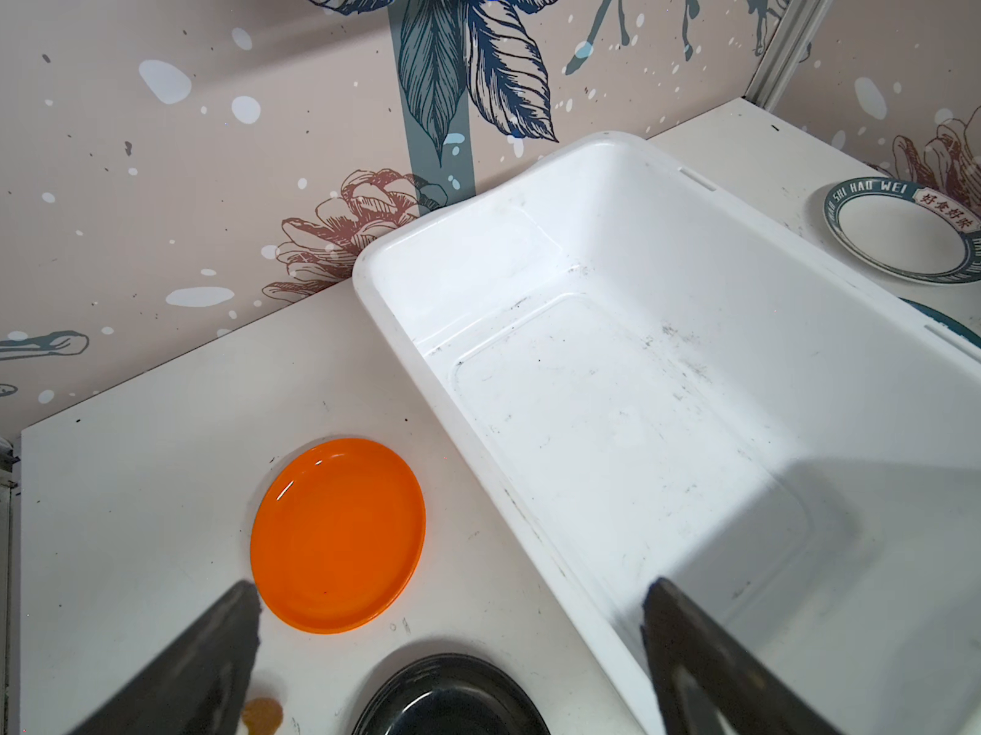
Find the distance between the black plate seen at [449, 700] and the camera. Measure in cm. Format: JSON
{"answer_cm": 30.0}
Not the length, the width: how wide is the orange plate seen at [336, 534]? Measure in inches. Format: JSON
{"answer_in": 5.9}
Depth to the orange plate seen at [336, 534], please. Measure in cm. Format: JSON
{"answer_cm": 36.8}
